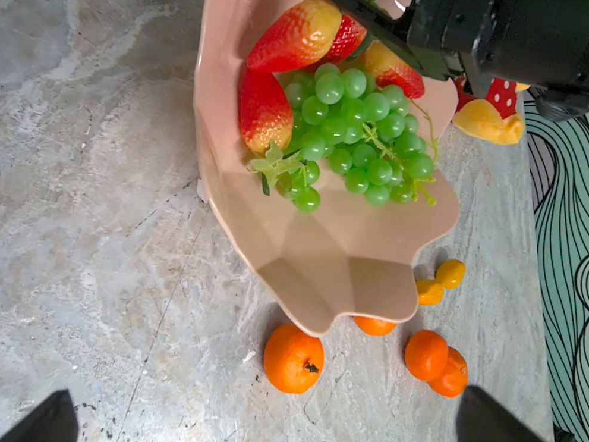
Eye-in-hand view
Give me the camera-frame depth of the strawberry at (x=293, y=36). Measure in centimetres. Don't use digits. Twenty-four centimetres.
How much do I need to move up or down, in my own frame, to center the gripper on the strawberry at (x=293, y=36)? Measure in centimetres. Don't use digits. Five centimetres up.
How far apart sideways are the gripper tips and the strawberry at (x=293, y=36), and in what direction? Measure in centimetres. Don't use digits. Two centimetres right.
